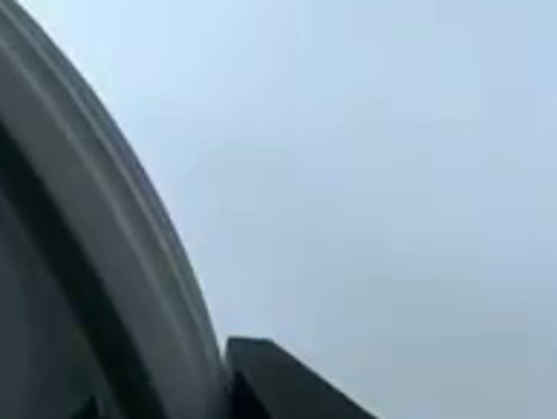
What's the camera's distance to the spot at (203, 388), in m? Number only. 0.084
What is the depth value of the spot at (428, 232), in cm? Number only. 24.5
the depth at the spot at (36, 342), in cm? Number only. 14.0
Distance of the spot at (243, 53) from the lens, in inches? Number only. 10.3
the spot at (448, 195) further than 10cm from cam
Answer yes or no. yes
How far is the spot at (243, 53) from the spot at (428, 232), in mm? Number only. 70
